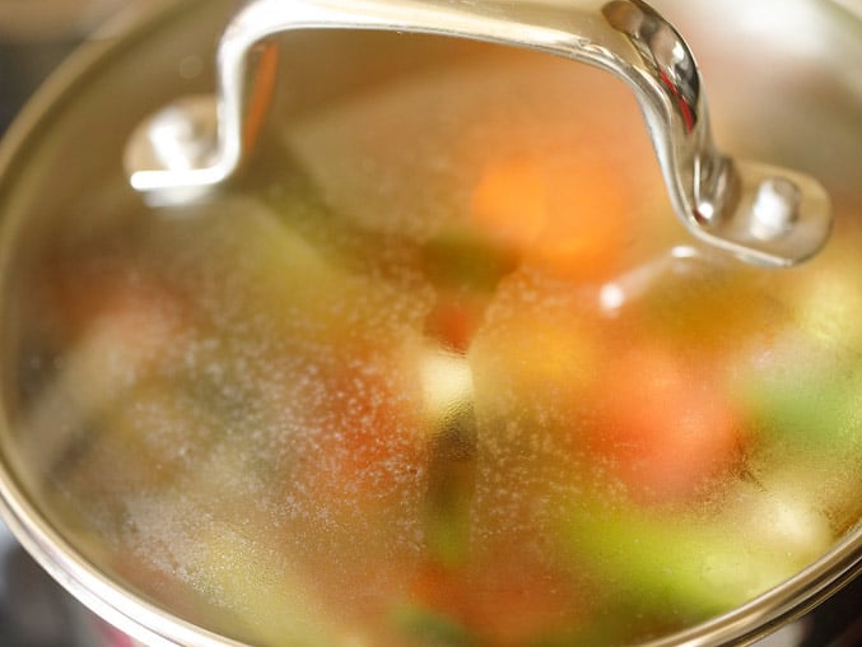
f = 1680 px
Prompt: Could you figure out which of the surface at (107, 120) and the surface at (192, 380) is farther away?
Response: The surface at (107, 120)

Prompt: What's the distance to the sliced carrot at pixel (557, 213) from the camera position, in millimetres?
Response: 258 millimeters

Prompt: Guess how far the metal screw at pixel (776, 208) is from the lens. Measure in millimetres.
Response: 250 millimeters

Prompt: distance from the sliced carrot at pixel (557, 213) to the metal screw at pixel (776, 208), in millimetres?
Response: 33 millimeters

Prompt: Compute the norm of the vector from the surface at (107, 120) to the surface at (192, 380). Measure in millimetres.
Response: 63 millimeters

Prompt: Is the surface at (154, 521) more distant from the camera than 500 millimeters?
Response: Nope

Prompt: what depth is the surface at (562, 177) at
Measure in millimetres.
Response: 262 millimeters

Prompt: Based on this photo, what's the distance between the surface at (154, 521) and the surface at (562, 177), in millimetres?
Response: 81 millimeters

